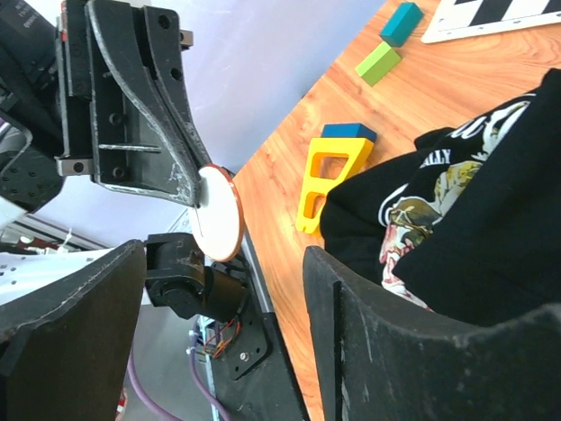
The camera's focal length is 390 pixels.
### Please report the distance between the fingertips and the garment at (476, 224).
6.7 in away.

